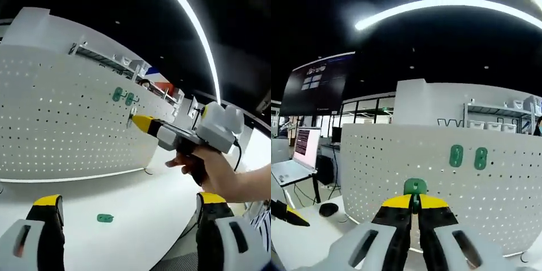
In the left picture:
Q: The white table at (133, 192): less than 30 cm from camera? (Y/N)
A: N.
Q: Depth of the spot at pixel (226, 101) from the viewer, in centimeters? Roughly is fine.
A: About 377 cm.
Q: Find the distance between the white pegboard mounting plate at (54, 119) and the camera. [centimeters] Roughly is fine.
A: About 24 cm.
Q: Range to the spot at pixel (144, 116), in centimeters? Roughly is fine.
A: About 21 cm.
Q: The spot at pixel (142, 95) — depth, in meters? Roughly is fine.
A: About 0.41 m.
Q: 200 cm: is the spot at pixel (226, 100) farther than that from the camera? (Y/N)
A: Y.
